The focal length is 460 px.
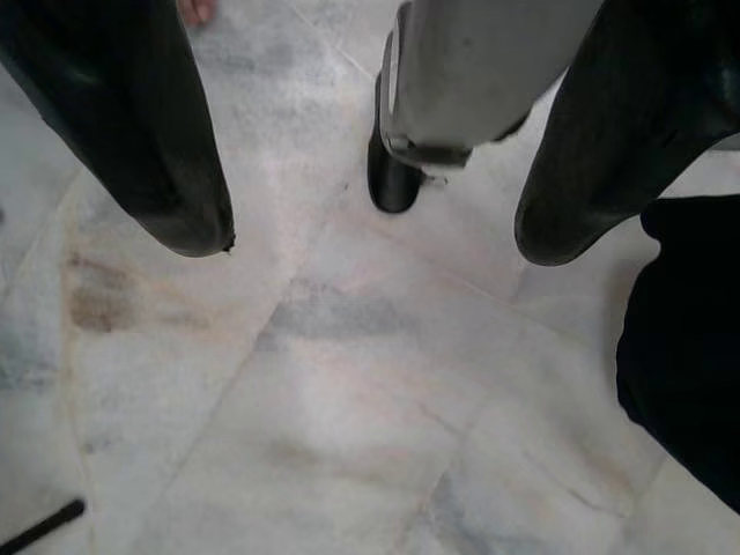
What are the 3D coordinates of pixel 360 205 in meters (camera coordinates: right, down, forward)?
(-0.012, -0.109, 0.623)

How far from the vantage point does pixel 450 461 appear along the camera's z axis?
2.113ft

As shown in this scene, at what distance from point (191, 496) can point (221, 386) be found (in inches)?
6.19

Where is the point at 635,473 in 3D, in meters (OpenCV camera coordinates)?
(0.380, 0.267, 0.649)

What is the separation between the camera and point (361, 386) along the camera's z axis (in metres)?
0.64

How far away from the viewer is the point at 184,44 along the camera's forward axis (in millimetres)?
74

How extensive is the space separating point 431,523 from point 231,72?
670mm

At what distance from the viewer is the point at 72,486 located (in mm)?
622

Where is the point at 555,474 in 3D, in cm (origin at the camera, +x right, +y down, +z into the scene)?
(26.5, 26.7, 64.8)

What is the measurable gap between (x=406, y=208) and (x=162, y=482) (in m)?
0.50

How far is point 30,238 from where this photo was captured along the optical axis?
61.2 cm

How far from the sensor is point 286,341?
0.63 m

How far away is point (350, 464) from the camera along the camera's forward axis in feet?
2.10

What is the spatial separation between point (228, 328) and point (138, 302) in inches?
4.98

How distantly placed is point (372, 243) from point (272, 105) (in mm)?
224

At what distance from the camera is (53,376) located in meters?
0.62

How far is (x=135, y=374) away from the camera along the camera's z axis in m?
0.62

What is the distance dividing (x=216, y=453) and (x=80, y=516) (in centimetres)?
20.3
